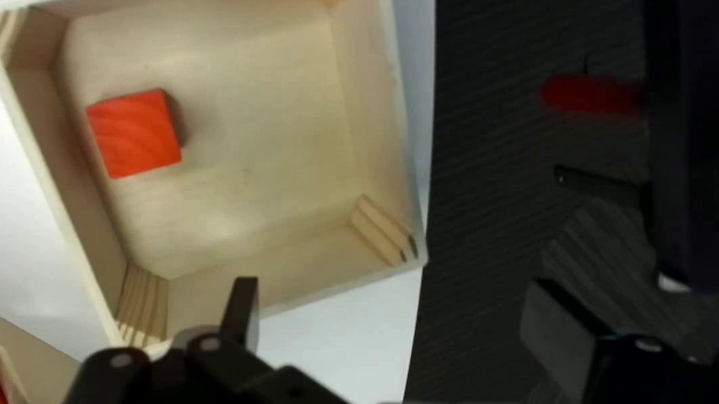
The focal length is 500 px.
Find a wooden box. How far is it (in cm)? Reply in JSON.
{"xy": [281, 206], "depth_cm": 25.1}
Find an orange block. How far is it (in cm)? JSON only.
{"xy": [128, 118], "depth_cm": 19.6}
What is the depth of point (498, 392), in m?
1.350
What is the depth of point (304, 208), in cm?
25.4
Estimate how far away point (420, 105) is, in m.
0.252
